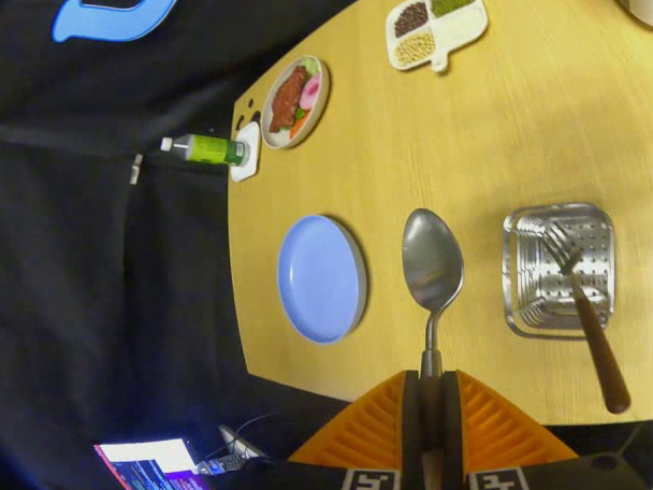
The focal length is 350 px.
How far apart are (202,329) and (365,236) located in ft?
2.871

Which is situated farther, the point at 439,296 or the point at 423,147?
the point at 423,147

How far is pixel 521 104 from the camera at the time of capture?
295 mm

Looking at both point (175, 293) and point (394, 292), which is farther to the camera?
point (175, 293)

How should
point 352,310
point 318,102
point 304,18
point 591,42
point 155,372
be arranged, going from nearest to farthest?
point 591,42, point 352,310, point 318,102, point 304,18, point 155,372

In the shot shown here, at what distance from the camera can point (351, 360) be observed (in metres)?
0.489

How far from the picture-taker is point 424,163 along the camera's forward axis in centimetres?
39.7

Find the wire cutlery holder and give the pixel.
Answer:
[550, 274]

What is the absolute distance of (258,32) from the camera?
665 millimetres

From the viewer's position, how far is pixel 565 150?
25.8 cm

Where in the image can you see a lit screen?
(153, 467)

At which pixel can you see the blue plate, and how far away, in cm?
(321,278), 53.7 cm

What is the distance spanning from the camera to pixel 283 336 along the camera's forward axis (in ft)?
2.099

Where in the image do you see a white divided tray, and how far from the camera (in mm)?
[435, 23], 377 mm

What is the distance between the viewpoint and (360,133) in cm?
49.4

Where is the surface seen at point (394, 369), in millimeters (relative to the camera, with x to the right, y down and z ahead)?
(79, 184, 424)

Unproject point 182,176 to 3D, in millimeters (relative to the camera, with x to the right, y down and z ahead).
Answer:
(-514, -255, 1130)

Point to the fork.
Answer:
(588, 310)

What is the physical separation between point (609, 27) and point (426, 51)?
24.1cm

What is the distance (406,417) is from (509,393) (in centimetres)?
28.2

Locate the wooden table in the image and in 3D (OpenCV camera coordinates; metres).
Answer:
(597, 118), at (0.234, -0.135, 0.227)

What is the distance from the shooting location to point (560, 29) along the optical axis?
0.249 meters

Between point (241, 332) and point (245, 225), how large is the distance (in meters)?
0.281
